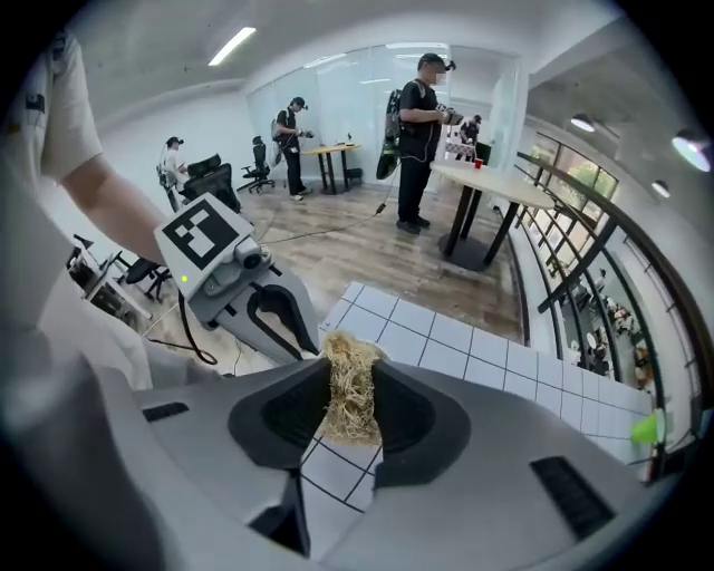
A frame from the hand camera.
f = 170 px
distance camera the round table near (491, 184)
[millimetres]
The distance between the lens and the round table near (491, 184) is 786 mm.
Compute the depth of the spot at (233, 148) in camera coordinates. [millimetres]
As far as I can tell, the spot at (233, 148) is 2978 mm from the camera.
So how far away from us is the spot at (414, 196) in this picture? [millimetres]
Seen from the camera, the spot at (414, 196) lies at a depth of 1556 mm.
